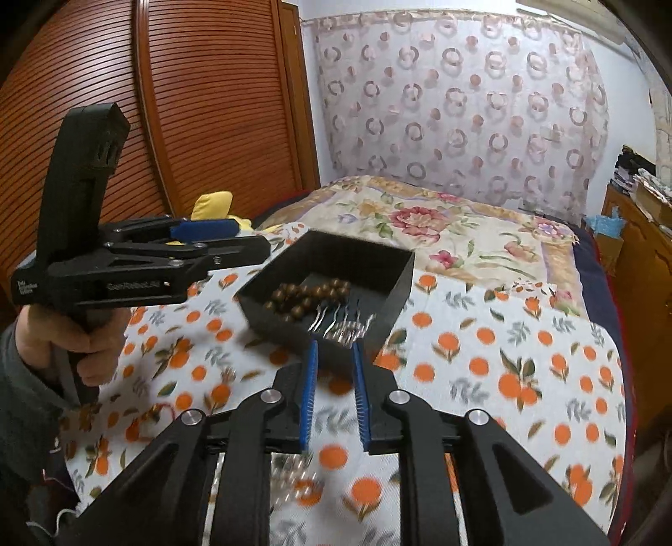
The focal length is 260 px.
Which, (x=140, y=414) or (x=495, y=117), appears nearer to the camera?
(x=140, y=414)

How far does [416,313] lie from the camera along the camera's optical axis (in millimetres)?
261

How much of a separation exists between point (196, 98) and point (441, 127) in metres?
1.628

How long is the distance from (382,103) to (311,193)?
1.102 m

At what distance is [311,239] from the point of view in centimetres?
30.2

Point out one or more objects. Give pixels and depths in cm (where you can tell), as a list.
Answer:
- cloth [482, 357]: 20.6 cm
- black open box [395, 273]
- brown wooden bead bracelet [306, 296]
- silver pearl hair comb [342, 323]: 25.9 cm

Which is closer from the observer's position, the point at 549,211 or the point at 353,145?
the point at 549,211

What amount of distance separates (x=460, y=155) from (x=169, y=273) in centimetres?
203.5

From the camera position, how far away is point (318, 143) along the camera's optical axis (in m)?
2.122

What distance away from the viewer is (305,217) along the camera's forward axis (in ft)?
3.337

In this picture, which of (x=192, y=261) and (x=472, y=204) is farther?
(x=472, y=204)

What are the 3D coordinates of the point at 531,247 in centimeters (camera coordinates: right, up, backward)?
(78.6, 14.4, -80.5)

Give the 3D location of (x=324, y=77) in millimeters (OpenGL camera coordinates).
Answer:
(-83, 1736, -1682)

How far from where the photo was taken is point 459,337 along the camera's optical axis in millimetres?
229

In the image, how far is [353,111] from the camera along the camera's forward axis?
5.847ft

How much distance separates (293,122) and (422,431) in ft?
4.554

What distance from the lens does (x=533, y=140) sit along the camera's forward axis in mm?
1196

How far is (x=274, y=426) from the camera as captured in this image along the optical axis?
0.068m
